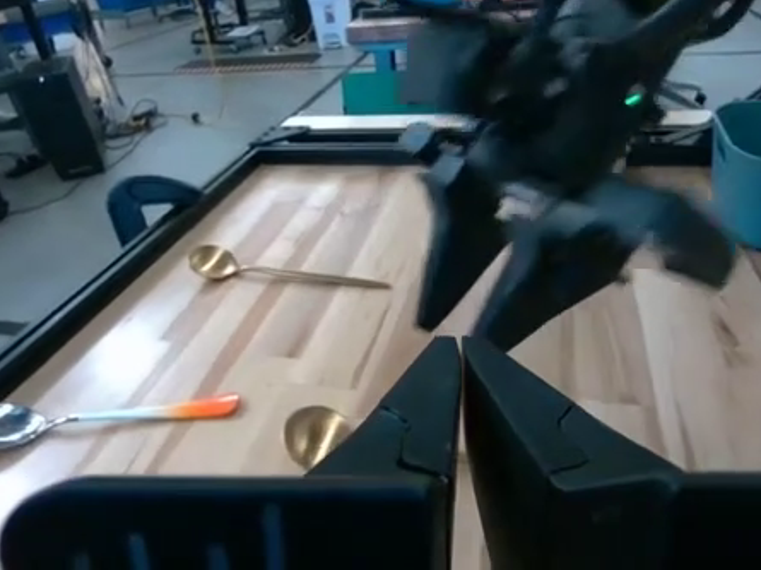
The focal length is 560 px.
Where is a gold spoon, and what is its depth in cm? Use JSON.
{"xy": [317, 427], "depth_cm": 31.3}
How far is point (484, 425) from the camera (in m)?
0.082
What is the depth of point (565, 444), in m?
0.064
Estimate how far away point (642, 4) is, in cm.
21.7
